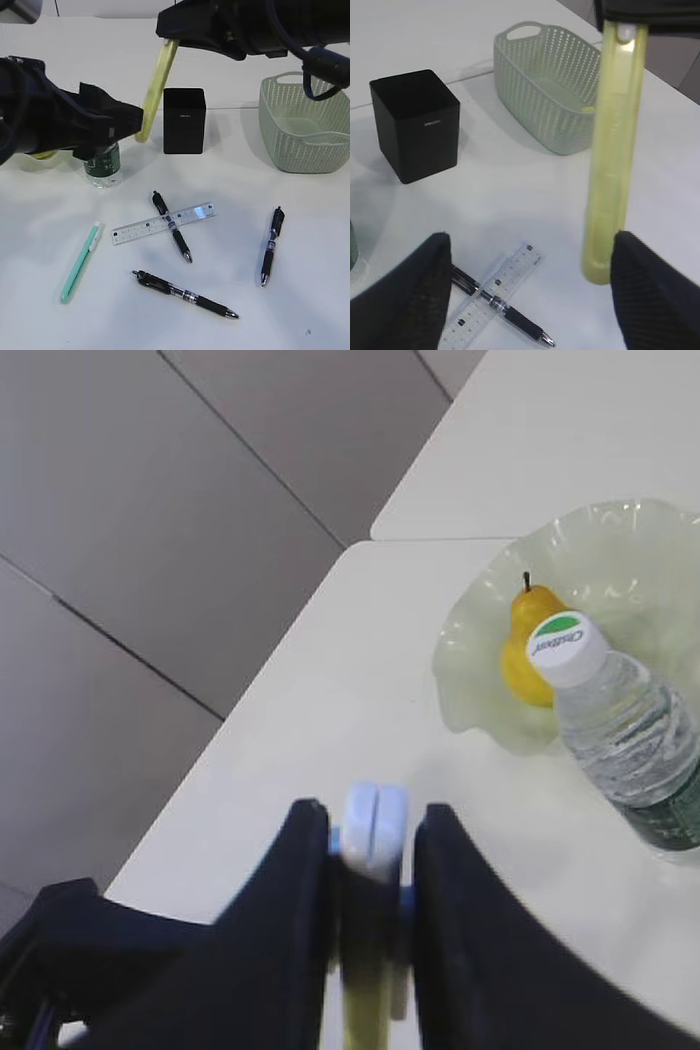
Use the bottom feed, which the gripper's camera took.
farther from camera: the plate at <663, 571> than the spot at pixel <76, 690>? no
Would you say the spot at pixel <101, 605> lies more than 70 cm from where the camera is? yes
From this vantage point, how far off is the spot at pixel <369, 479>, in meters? 1.486 m.
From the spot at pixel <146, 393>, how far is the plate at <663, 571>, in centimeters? About 93.7 cm, straight-line.
